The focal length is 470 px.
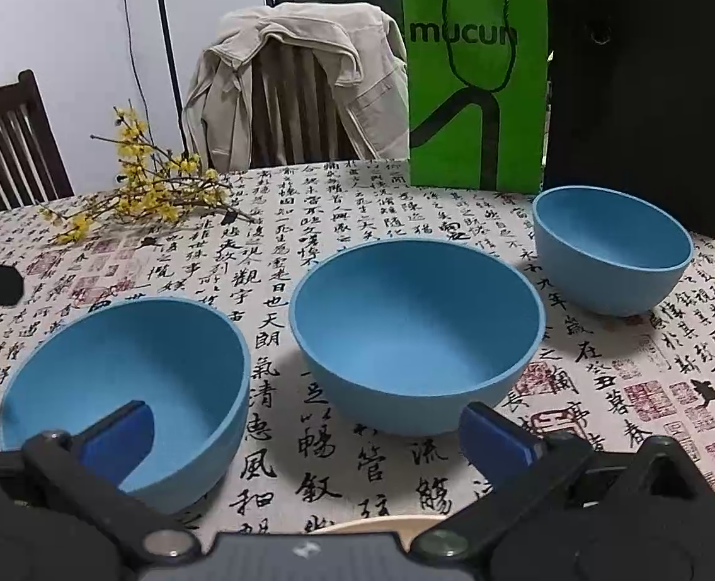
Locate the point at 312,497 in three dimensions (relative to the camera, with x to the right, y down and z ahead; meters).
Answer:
(-0.023, 0.117, 0.247)

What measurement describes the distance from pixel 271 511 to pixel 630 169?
0.55 m

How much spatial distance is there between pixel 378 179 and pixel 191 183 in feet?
0.82

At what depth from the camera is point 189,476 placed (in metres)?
0.19

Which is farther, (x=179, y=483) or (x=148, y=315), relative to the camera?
(x=148, y=315)

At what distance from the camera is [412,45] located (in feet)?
1.66

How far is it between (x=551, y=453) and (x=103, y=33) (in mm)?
1924

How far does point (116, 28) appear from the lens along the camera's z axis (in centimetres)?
148.0

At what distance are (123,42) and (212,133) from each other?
86.9cm

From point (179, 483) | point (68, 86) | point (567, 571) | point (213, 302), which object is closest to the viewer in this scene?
point (567, 571)

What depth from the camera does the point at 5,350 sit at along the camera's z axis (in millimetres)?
353

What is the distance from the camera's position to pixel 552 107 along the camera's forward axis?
0.52 metres

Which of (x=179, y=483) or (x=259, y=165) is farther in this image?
(x=259, y=165)

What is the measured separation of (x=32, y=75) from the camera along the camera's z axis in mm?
940

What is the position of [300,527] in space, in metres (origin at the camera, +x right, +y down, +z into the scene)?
(-0.029, 0.129, 0.231)

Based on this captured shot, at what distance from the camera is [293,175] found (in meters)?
0.66

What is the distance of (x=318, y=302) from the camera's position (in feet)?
1.01

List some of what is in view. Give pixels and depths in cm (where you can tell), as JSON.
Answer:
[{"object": "smallest bowl", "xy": [613, 250]}, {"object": "worktop", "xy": [370, 206], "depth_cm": 55.9}]
